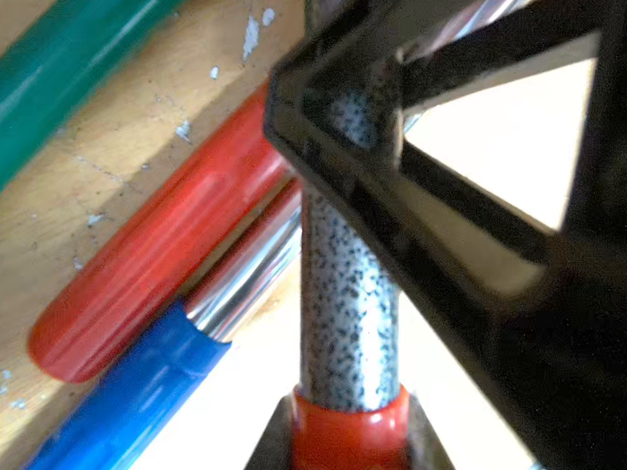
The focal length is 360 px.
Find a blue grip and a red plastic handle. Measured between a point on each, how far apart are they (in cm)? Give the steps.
Blue grip: pixel (119, 416), depth ~ 11.7 cm
Red plastic handle: pixel (141, 266), depth ~ 11.5 cm
Gap in the image plane ~ 4.7 cm
Depth gap = 11.7 - 11.5 = 0.2 cm
Distance = sqrt(gap in the image plane**2 + depth gap**2) = sqrt(4.7**2 + 0.2**2) = 4.7 cm
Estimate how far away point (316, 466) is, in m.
0.066
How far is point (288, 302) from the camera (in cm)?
15.1
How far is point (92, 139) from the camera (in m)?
0.127
